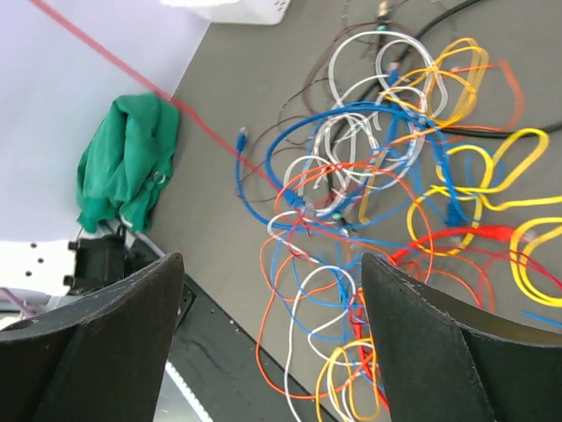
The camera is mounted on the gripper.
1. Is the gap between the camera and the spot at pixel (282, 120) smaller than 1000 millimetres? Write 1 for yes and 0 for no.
1
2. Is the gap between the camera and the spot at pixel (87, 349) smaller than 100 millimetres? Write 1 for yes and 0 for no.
1
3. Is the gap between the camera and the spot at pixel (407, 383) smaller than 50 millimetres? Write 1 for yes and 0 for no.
0
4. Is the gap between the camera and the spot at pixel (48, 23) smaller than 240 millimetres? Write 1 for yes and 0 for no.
0
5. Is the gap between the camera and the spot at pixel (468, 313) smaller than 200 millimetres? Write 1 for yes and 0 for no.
1
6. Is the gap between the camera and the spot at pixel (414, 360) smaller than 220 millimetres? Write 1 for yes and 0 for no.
1
